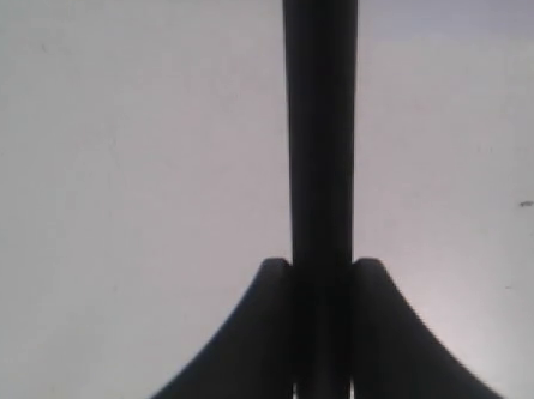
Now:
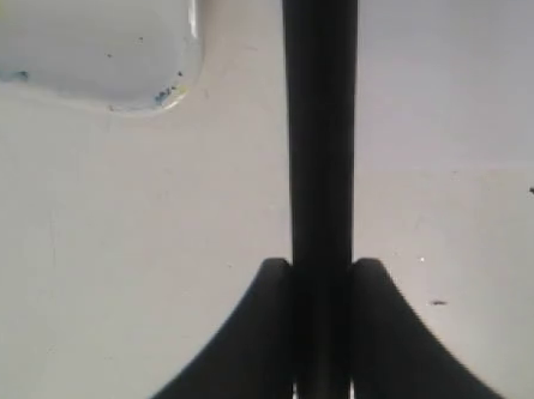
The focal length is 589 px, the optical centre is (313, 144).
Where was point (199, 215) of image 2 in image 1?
[273, 100]
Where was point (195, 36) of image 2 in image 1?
out of view
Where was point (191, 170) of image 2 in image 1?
[262, 47]
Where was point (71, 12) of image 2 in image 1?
out of view
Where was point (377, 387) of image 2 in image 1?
on the gripper
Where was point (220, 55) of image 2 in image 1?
out of view
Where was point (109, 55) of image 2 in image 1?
out of view
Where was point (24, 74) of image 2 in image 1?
out of view
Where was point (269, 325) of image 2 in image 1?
on the gripper
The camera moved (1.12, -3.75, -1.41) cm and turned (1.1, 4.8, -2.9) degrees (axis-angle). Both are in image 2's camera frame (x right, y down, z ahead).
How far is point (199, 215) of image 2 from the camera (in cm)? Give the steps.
In image 1: (273, 100)
Lens distortion: small
With the camera's turn undone = (273, 100) rotated by (-1.1, -4.8, 2.9) degrees = (225, 108)
Disparity in y = 108 - 215 = -107 px
Pixels from centre = 108 - 144 = -36 px
Depth = (focal length × move down - pixels from centre × move ahead) / disparity = (589 × (-3.75) - (-36) × (-1.41)) / (-107) = (-2208.75 - 50.76) / (-107) = -2259.51 / (-107) = 21.1 cm
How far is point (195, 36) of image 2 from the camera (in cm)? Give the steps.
In image 1: out of view, so can't triangulate
Depth by eye ≈ 15.8 cm
